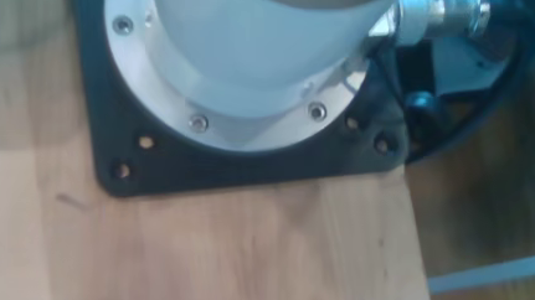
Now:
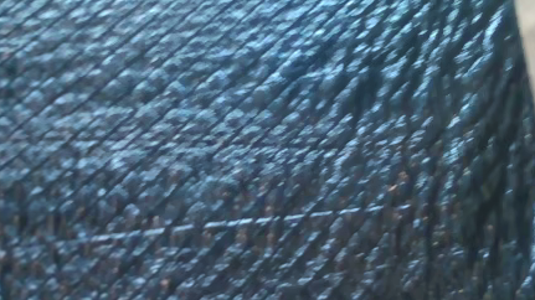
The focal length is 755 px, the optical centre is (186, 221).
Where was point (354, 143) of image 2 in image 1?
out of view
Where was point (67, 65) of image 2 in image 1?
out of view
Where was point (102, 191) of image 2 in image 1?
out of view
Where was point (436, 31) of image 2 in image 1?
out of view
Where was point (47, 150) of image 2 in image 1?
out of view
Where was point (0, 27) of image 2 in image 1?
out of view
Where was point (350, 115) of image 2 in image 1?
out of view
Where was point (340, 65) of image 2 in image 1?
out of view
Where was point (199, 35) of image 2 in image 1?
out of view
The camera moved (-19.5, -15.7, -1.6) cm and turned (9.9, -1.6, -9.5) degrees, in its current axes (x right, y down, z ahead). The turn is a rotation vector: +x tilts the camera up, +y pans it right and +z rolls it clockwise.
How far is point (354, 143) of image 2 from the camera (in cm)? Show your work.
In image 1: out of view, so can't triangulate
Estimated depth ≈ 31.2 cm
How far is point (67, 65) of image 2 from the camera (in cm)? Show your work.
In image 1: out of view, so can't triangulate
Estimated depth ≈ 30.2 cm
